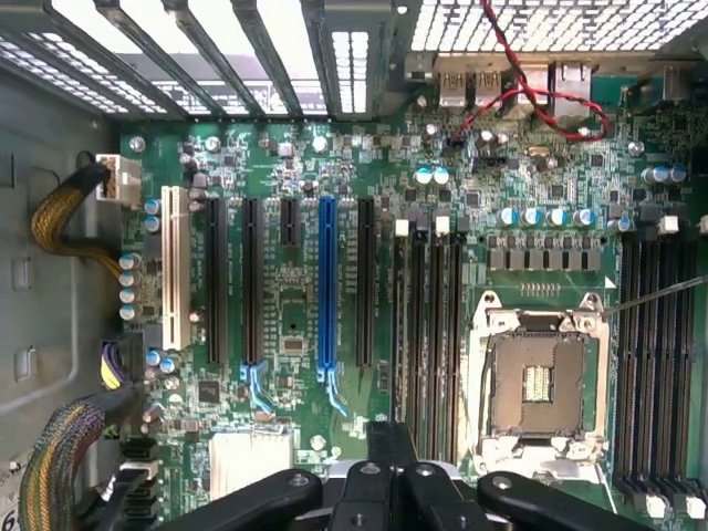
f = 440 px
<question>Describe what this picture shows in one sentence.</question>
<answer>A black gripper reaches into an open computer case over a green motherboard with memory slots, expansion slots, a processor socket and bundled cables.</answer>
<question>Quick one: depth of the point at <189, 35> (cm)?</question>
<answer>14.5 cm.</answer>
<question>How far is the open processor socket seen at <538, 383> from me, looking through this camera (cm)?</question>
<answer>24.1 cm.</answer>
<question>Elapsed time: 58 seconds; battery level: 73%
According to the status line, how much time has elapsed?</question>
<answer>58 seconds</answer>
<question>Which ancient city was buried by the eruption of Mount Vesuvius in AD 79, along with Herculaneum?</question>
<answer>Pompeii</answer>
